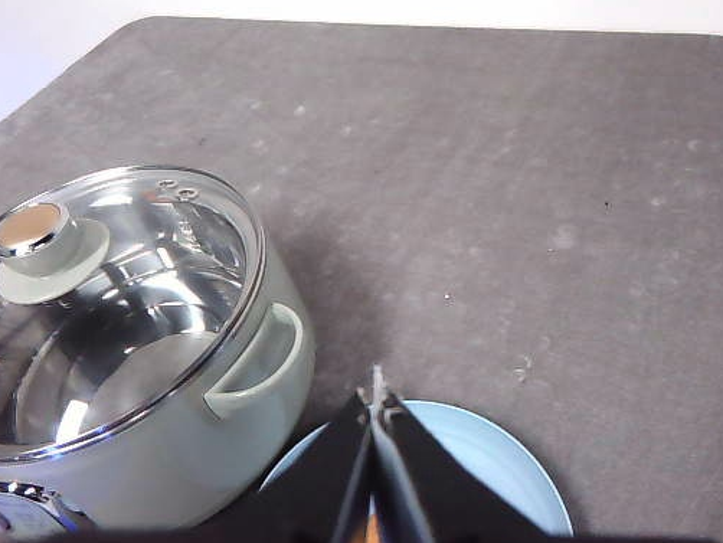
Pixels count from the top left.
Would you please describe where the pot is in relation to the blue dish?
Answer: The pot is next to the blue dish, on its left.
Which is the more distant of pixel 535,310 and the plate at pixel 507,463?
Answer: My answer is pixel 535,310.
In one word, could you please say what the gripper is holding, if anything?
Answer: Nothing.
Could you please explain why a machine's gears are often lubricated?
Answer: Lubrication reduces friction and wear between the gear teeth and helps carry away heat.
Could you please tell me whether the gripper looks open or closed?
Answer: It looks closed.
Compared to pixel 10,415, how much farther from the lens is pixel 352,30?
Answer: 41.6 centimeters farther.
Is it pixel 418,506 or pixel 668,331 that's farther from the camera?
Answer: Pixel 668,331 is farther.
